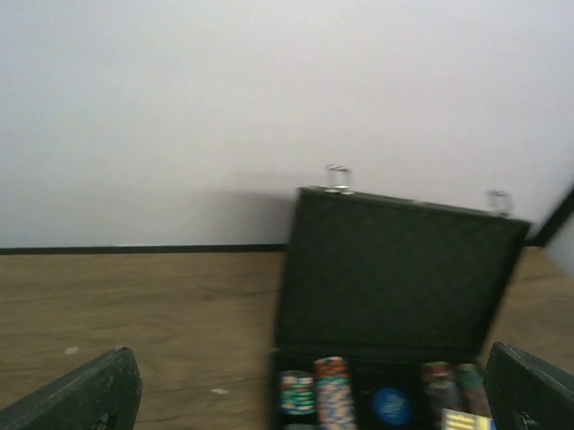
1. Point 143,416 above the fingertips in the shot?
No.
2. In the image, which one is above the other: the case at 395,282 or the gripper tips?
The case at 395,282 appears above the gripper tips in the image.
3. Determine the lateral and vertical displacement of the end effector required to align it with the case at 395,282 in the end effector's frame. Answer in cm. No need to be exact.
Aligning the claw with the case at 395,282 in the end effector's frame takes 10 cm to the right and 18 cm down.
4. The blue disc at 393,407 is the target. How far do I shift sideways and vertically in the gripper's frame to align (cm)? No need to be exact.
Go 10 cm to the right and 32 cm down.
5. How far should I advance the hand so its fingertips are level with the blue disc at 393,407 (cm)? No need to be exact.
The blue disc at 393,407 is 26 cm ahead.
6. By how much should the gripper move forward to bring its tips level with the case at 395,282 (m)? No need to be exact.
Close to 0.33 m.
